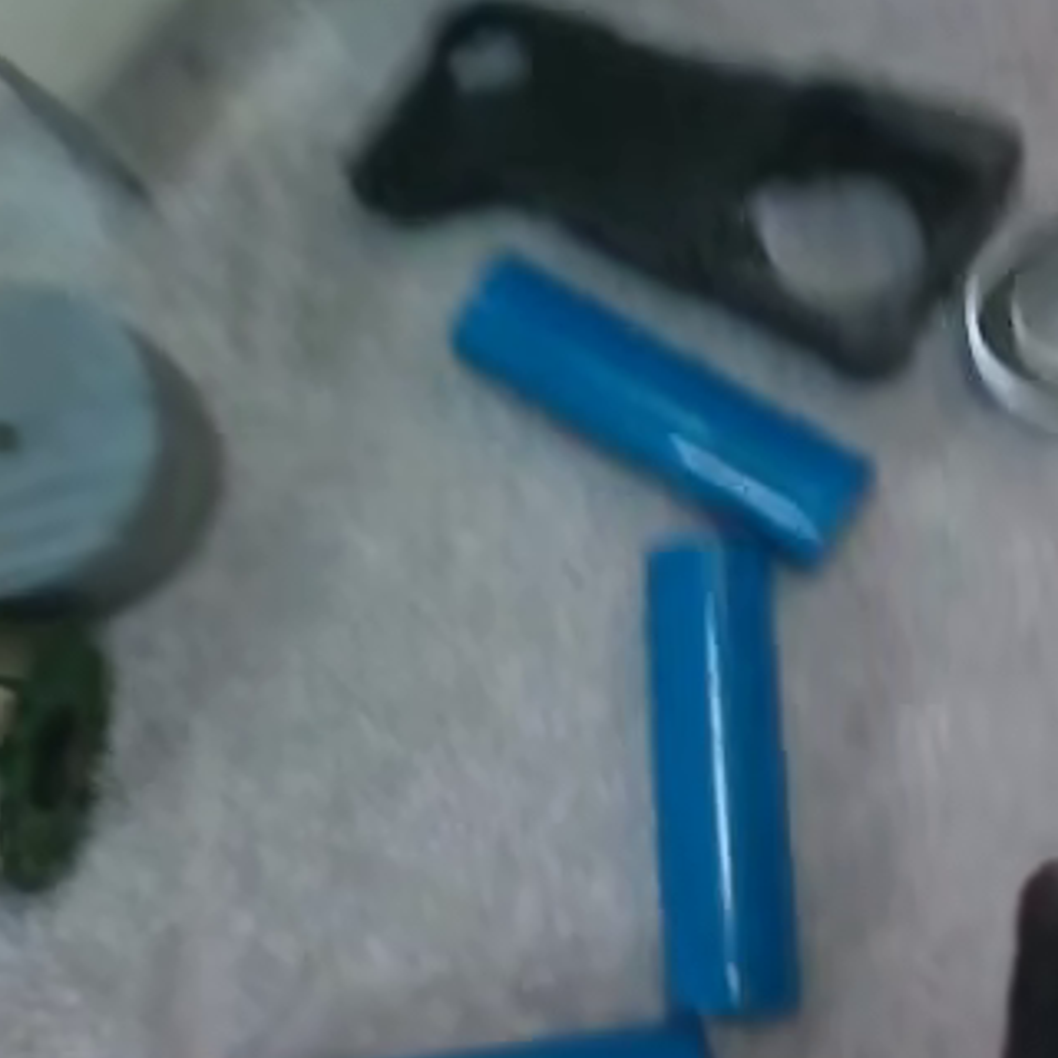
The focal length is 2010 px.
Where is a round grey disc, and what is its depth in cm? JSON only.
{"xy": [31, 447], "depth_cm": 28.6}
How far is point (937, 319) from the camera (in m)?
0.286
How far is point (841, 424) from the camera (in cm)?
28.8
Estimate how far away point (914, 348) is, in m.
0.285
